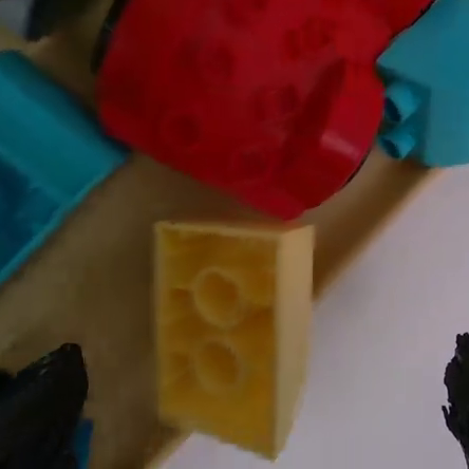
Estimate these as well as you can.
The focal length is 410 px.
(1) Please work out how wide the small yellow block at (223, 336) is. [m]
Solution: 0.036 meters
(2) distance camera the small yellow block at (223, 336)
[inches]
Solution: 3.5 inches
